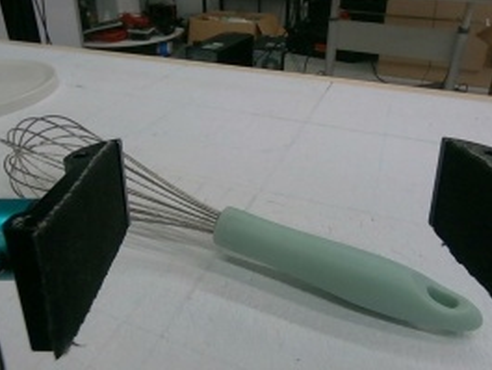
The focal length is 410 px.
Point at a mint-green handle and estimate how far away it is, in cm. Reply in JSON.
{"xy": [348, 272], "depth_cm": 18.4}
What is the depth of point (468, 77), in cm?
232.9
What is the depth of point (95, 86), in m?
0.481
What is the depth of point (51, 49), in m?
0.638
